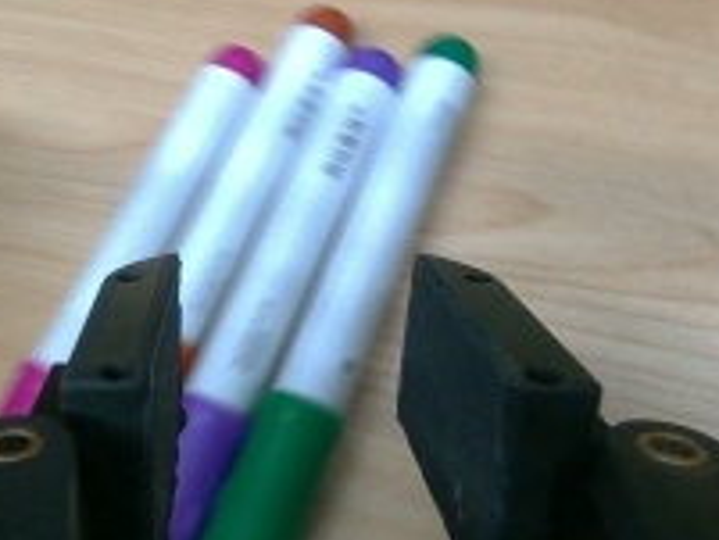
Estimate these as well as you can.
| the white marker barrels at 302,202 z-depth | 17 cm |
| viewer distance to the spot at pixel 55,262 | 18 cm |
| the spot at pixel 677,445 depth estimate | 8 cm |
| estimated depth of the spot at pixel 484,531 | 8 cm |
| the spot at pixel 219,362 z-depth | 15 cm |
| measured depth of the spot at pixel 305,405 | 15 cm |
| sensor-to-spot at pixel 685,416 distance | 15 cm |
